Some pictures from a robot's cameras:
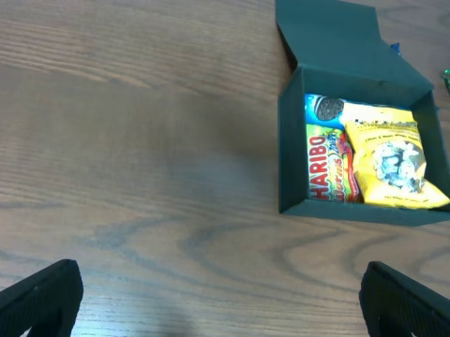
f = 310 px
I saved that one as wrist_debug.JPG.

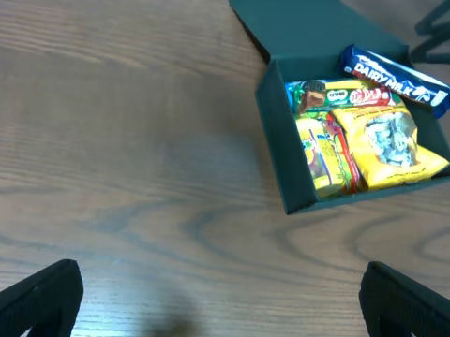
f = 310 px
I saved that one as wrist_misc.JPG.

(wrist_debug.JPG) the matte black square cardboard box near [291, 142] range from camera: 40.1 centimeters
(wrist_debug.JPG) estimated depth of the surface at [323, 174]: 40.0 centimeters
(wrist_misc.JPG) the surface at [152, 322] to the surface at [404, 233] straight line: 34.4 centimeters
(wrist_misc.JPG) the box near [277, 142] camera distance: 38.9 centimeters
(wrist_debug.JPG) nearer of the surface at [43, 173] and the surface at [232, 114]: the surface at [43, 173]
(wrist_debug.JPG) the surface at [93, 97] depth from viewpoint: 41.5 centimeters
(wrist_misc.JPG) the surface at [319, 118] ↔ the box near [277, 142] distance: 5.9 centimeters
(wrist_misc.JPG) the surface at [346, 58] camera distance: 38.3 centimeters
